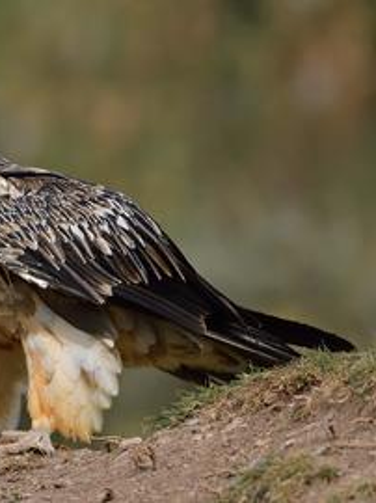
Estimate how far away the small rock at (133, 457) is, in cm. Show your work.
Endpoints: (116, 458), (155, 459)
Actual size ~ 17.5 cm
Apparent size = sqrt((155 - 116)**2 + (459 - 458)**2) = 39 px
Focal length ~ 2970 px
Depth = focal length * actual size / apparent size = 2970 * 17.5 / 39 = 1332.7 cm
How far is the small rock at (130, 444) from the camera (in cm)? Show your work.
Endpoints: (118, 444), (143, 441)
Actual size ~ 11.7 cm
Apparent size = sqrt((143 - 118)**2 + (444 - 441)**2) = 25 px
Depth = focal length * actual size / apparent size = 2970 * 11.7 / 25 = 1390.0 cm
